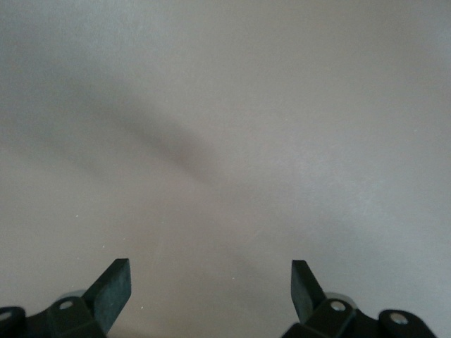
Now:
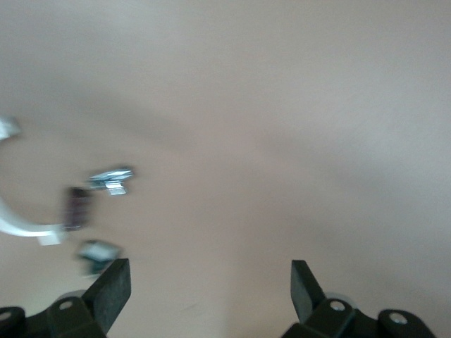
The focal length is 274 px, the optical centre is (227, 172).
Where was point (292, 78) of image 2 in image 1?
[207, 84]
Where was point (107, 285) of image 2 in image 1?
on the gripper
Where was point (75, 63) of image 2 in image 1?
out of view
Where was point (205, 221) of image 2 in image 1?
[49, 252]
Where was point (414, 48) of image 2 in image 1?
[362, 91]
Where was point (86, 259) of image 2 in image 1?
out of view
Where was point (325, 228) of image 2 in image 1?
[216, 295]
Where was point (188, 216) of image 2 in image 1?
[24, 240]
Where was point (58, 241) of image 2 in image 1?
out of view
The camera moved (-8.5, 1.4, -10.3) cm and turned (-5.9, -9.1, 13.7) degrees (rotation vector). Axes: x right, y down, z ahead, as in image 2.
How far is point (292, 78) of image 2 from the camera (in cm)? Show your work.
In image 1: (207, 84)
Lens distortion: small
Corrected for the turn = (207, 84) rotated by (5.9, 9.1, -13.7) degrees = (226, 55)
Disparity in x = 226 - 292 = -66 px
Pixels from centre = 226 - 227 = -1 px
Depth = (focal length * move right - pixels from centre * move ahead) / disparity = (274 * (-8.5) - (-1) * (-10.3)) / (-66) = (-2329 - 10.3) / (-66) = -2339.3 / (-66) = 35.4 cm
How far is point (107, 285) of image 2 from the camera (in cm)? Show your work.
In image 1: it moves with the camera, so can't triangulate
Depth by eye ≈ 12.2 cm
